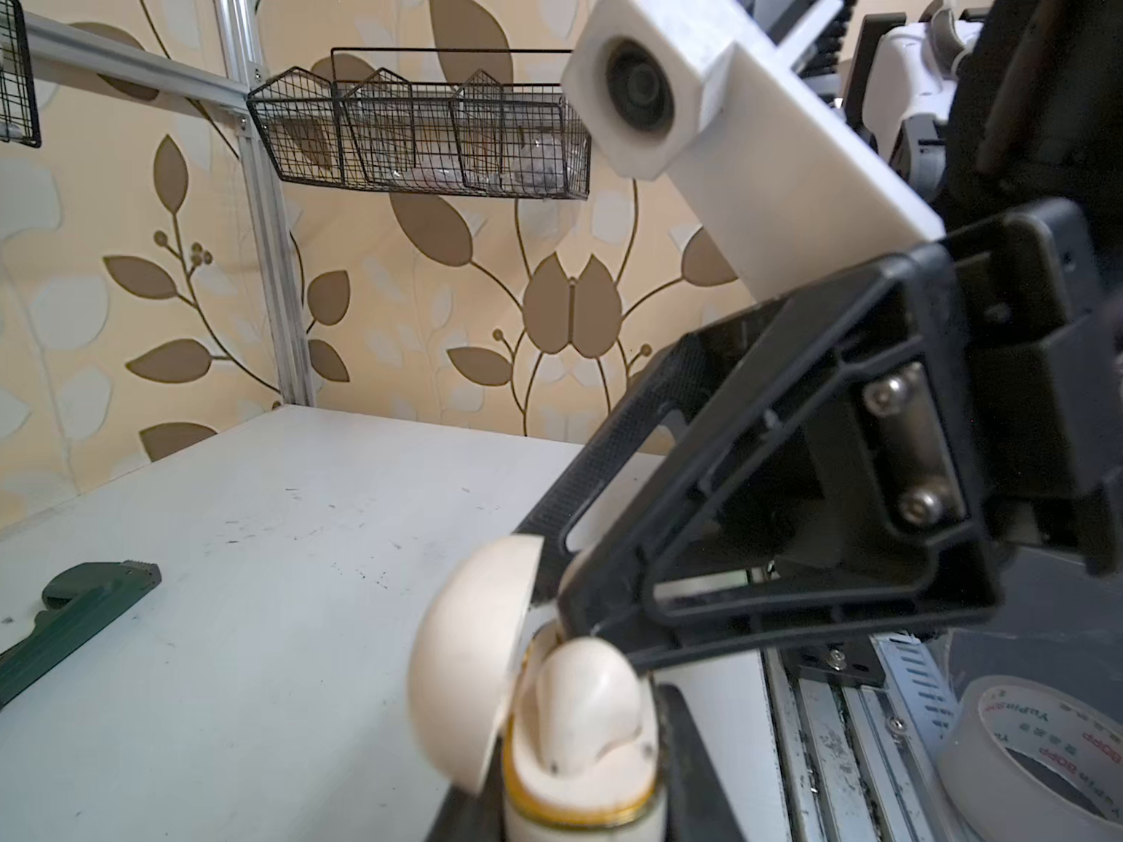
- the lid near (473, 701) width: 1.6 cm
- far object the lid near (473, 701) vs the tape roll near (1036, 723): The tape roll
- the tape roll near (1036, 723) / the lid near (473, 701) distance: 39.6 cm
